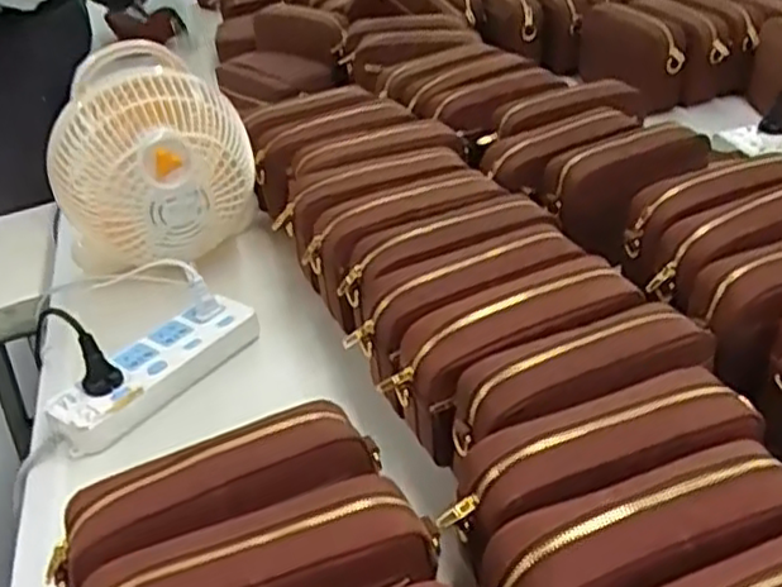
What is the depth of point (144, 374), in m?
0.739
